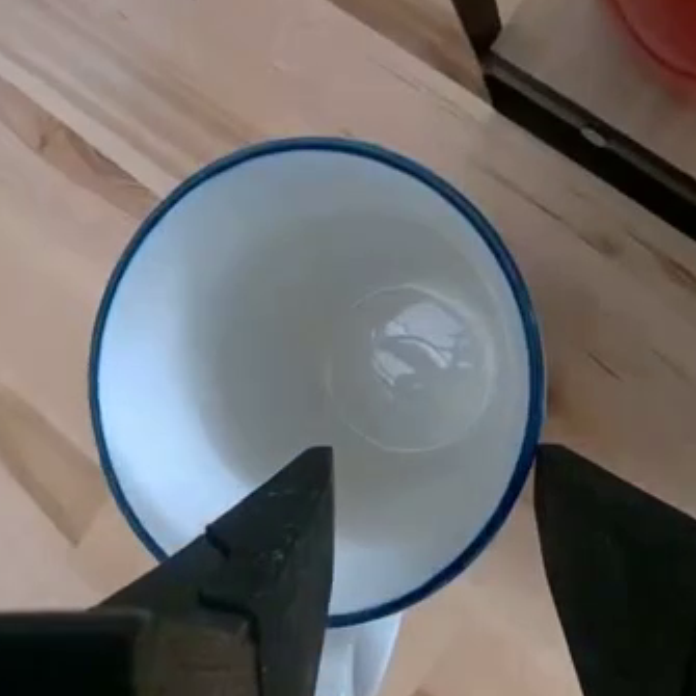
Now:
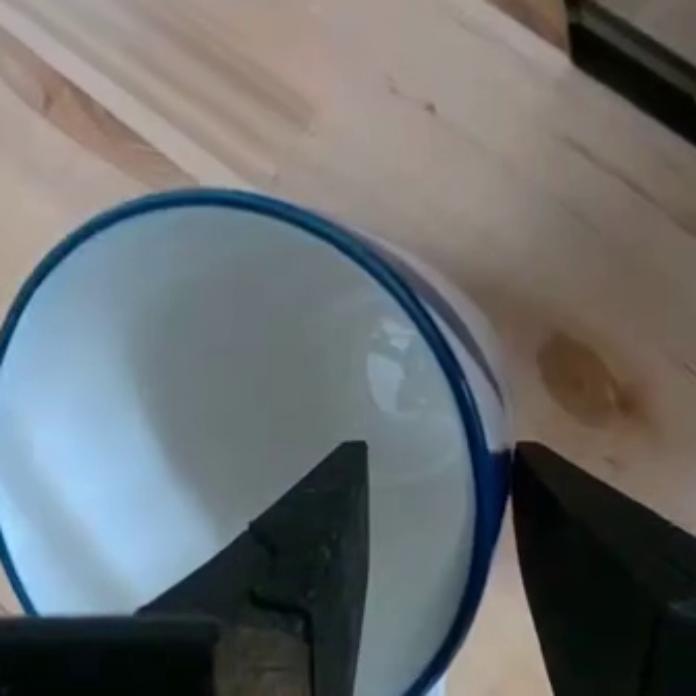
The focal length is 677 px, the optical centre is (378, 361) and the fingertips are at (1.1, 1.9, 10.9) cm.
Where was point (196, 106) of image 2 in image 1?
[176, 147]
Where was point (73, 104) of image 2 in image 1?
[66, 145]
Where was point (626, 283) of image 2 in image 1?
[545, 292]
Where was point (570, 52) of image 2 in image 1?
[489, 100]
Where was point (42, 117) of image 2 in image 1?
[37, 156]
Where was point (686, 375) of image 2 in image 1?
[596, 367]
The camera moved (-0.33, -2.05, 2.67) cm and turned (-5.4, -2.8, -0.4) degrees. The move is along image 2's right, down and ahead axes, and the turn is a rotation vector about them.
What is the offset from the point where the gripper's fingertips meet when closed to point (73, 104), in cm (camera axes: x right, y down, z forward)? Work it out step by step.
Match in image 1: (66, 145)
Lens distortion: small
Without the rotation = (66, 145) rotated by (5.4, 2.8, 0.4) degrees = (97, 76)
Shift in y = 76 - 104 = -28 px
Pixels from centre = 76 - 361 = -285 px
Depth = (focal length * move down - pixels from centre * move ahead) / shift = (677 * (-2.05) - (-285) * 2.67) / (-28) = (-1387.85 - (-760.95)) / (-28) = -626.9 / (-28) = 22.4 cm
Right of the camera = (x - centre x) * depth / focal length = (73 - 378) * 22.4 / 677 = -10.1 cm
Down from the camera = (y - centre y) * depth / focal length = (104 - 361) * 22.4 / 677 = -8.5 cm
Offset = (right, down, depth) - fingertips = (-10.1, -8.5, 22.4) - (1.1, 1.9, 10.9) = (-11.2, -10.4, 11.5) cm
Would closing now pinch that exact spot? no
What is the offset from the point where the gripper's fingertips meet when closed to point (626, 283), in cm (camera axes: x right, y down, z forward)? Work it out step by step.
Match in image 1: (545, 292)
Lens distortion: small
Without the rotation = (545, 292) rotated by (5.4, 2.8, 0.4) degrees = (584, 227)
Shift in y = 227 - 283 = -56 px
Pixels from centre = 227 - 361 = -134 px
Depth = (focal length * move down - pixels from centre * move ahead) / shift = (677 * (-2.05) - (-134) * 2.67) / (-56) = (-1387.85 - (-357.78)) / (-56) = -1030.07 / (-56) = 18.4 cm
Right of the camera = (x - centre x) * depth / focal length = (626 - 378) * 18.4 / 677 = 6.7 cm
Down from the camera = (y - centre y) * depth / focal length = (283 - 361) * 18.4 / 677 = -2.1 cm
Offset = (right, down, depth) - fingertips = (6.7, -2.1, 18.4) - (1.1, 1.9, 10.9) = (5.6, -4.0, 7.5) cm
Would closing now pinch that exact spot? no
